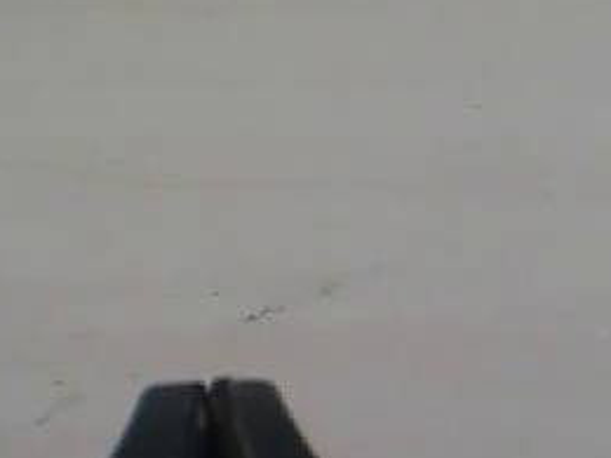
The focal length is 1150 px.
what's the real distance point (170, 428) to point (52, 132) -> 37.2 cm.
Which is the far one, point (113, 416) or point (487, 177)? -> Point (487, 177).
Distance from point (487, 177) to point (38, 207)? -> 16.8 cm.
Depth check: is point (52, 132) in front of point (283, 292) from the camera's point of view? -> No.
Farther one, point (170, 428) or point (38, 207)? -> Point (38, 207).
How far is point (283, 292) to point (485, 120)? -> 13.1 cm.
